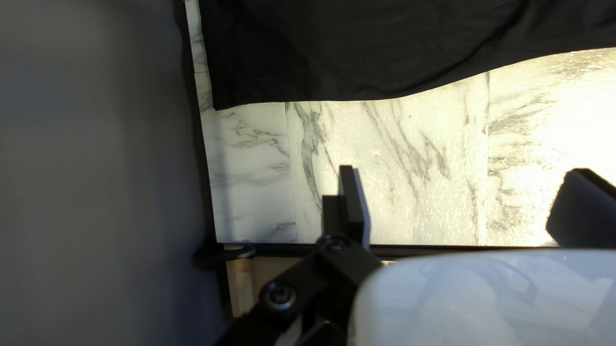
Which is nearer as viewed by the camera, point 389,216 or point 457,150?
point 457,150

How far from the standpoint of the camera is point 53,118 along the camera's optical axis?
0.385 meters

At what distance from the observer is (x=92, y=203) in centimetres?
43.1

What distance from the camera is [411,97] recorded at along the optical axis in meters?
0.524

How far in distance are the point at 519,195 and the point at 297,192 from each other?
0.344 meters

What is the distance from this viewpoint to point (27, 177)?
35.9 centimetres

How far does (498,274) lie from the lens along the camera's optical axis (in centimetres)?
7.2

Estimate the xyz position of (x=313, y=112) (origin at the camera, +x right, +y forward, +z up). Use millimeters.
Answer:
(6, 562, 111)

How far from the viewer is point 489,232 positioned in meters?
0.539

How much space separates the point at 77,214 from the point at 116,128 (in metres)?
0.125

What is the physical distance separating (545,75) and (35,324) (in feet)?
2.270

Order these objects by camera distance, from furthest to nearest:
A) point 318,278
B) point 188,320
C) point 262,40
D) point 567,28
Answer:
1. point 188,320
2. point 262,40
3. point 567,28
4. point 318,278

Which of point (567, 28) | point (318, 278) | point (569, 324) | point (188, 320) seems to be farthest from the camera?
point (188, 320)

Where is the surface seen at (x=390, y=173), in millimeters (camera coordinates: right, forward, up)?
(129, 555, 13)

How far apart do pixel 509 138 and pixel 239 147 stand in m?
0.424

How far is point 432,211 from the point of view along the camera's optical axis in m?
0.553

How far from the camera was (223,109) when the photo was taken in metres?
0.592

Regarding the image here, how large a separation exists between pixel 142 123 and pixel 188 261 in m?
0.257

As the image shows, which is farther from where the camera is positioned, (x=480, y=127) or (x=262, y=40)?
(x=262, y=40)

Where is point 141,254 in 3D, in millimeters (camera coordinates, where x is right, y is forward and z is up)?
(-248, 512, -109)

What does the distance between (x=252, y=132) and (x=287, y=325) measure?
0.525 m

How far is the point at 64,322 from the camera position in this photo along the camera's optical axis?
1.301 feet

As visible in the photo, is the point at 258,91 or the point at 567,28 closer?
the point at 567,28
